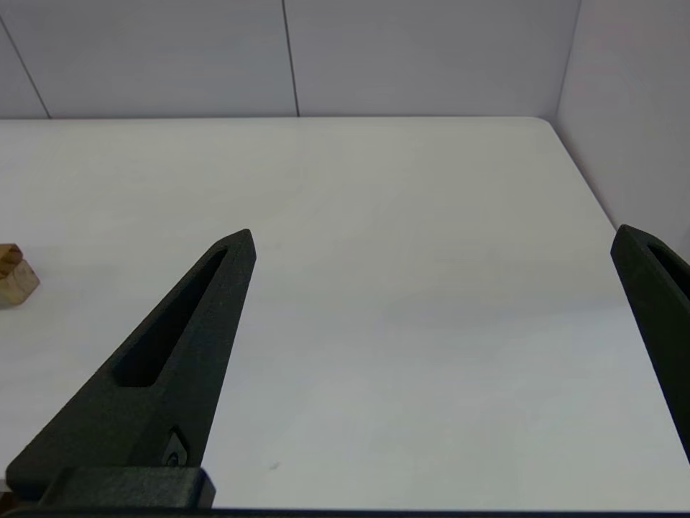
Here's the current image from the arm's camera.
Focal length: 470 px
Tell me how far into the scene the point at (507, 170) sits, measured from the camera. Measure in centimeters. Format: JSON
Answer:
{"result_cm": 53.3}
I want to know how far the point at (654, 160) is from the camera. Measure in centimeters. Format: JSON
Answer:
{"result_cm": 36.0}
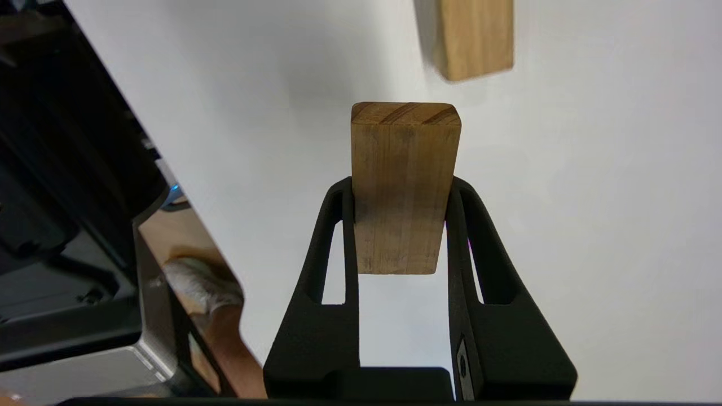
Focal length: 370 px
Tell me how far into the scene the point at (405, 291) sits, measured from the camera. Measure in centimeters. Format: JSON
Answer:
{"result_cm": 31.2}
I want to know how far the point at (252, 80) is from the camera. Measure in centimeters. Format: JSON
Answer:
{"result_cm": 21.3}
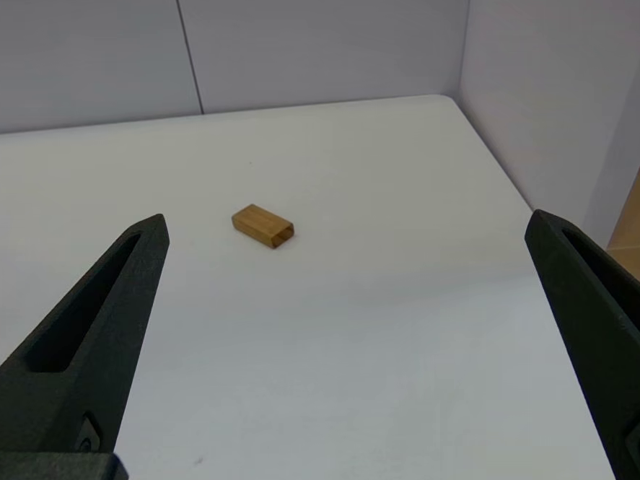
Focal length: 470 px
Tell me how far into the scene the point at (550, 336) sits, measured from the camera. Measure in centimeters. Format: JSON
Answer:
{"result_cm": 32.8}
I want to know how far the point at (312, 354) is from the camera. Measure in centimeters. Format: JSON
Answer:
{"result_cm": 32.7}
